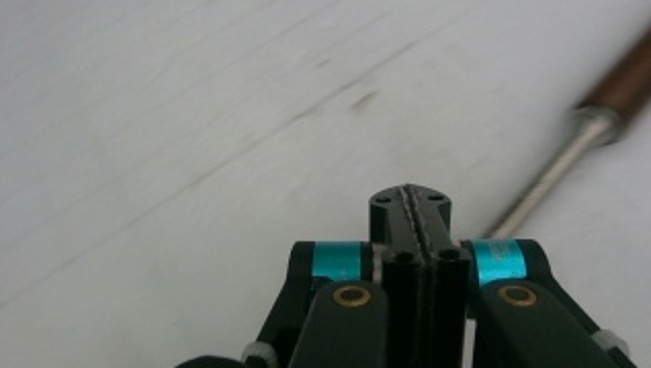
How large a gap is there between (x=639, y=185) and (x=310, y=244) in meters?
0.103

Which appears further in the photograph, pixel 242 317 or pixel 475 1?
pixel 475 1

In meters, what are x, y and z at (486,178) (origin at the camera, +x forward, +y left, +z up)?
(0.135, -0.050, 0.002)

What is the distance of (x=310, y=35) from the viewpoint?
0.181 metres

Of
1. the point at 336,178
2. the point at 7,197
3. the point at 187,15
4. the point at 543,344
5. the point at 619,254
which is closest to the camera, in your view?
the point at 543,344

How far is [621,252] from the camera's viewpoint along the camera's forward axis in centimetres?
11.5

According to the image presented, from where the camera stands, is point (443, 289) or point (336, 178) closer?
point (443, 289)

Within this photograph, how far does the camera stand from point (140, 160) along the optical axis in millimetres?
165

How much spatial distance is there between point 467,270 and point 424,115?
3.57 inches

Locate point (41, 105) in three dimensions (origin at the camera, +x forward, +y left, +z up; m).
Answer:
(0.188, 0.113, 0.031)

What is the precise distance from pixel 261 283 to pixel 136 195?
59 millimetres

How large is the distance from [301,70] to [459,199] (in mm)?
79

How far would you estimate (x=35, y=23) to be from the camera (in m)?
0.213

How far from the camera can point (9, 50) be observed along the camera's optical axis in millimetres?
208

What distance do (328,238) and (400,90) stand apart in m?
0.061

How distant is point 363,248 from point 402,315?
1.5 cm

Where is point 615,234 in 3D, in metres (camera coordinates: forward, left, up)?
(0.118, -0.081, -0.014)

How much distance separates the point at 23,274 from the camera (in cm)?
15.1

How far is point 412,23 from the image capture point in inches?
6.85

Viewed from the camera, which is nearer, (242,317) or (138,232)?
(242,317)

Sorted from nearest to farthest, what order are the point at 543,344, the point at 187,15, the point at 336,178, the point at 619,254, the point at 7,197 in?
the point at 543,344
the point at 619,254
the point at 336,178
the point at 7,197
the point at 187,15

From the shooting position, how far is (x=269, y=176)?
0.497ft

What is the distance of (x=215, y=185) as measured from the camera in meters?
0.154
